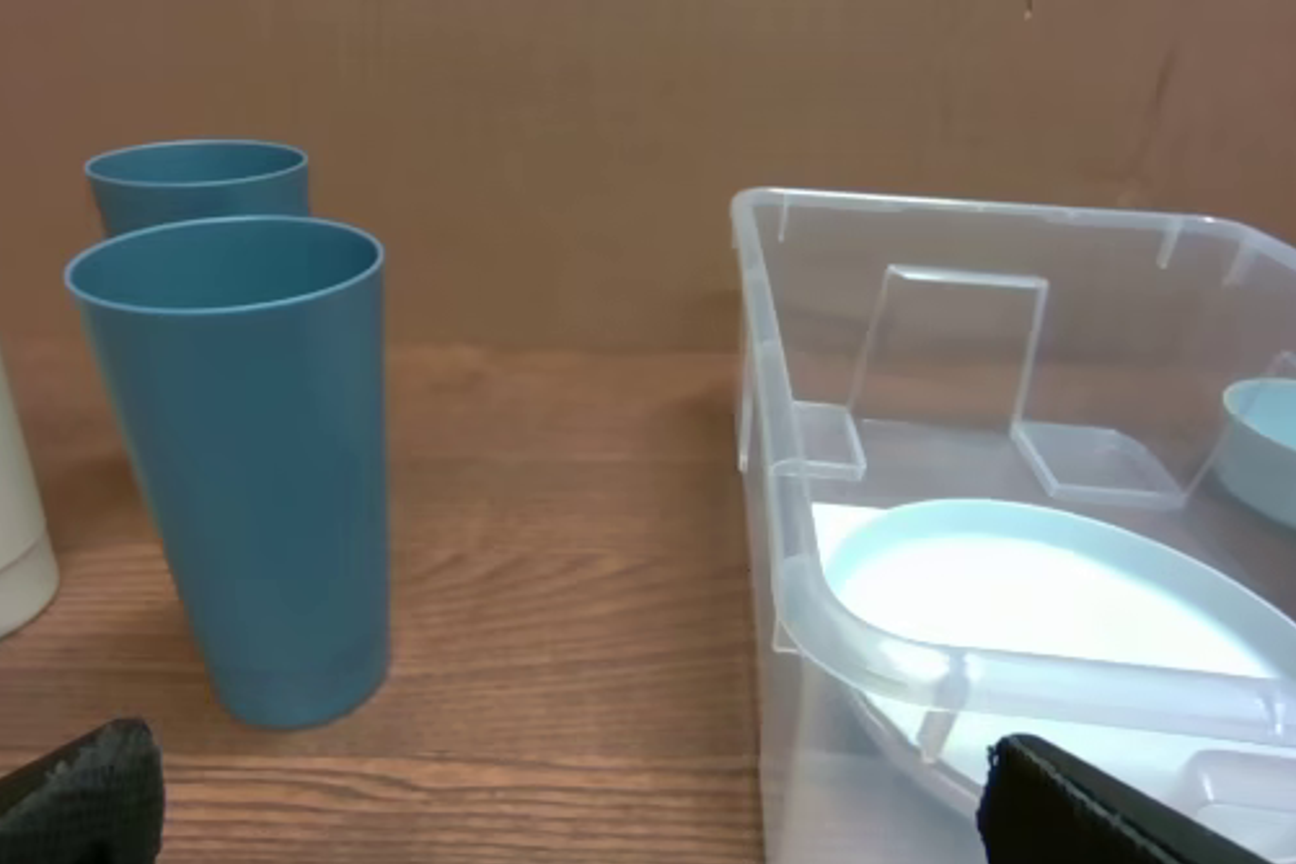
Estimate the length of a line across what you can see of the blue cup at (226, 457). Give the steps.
Real size: about 17.5 cm
Endpoints: (224, 216), (230, 713)
Size in pixels = sqrt((230 - 224)^2 + (713 - 216)^2) = 497 px
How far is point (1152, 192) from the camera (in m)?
0.563
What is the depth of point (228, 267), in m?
0.284
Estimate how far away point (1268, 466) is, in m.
0.366
